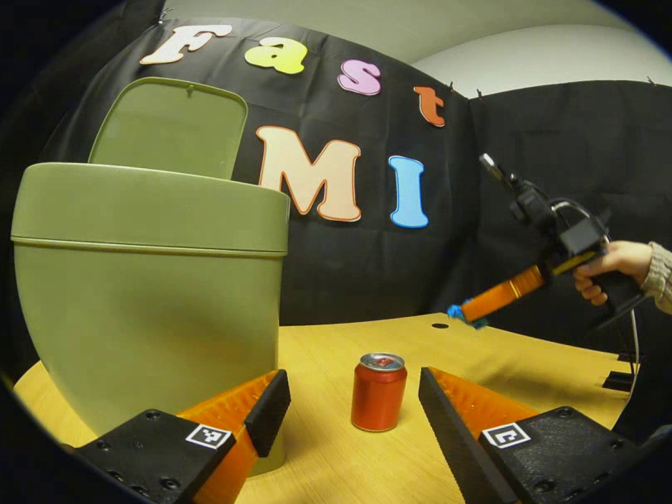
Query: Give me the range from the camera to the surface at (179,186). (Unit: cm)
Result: It's roughly 11.9 cm from the lens.
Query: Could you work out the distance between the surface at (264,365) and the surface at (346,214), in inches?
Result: Best guess: 25.4 in.
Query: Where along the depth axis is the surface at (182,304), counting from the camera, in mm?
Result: The camera is 127 mm from the surface at (182,304).
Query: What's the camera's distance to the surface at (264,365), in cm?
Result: Roughly 16.0 cm from the viewpoint.
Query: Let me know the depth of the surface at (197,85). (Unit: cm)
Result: 23.3 cm, roughly.
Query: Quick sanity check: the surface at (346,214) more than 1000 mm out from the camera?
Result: No
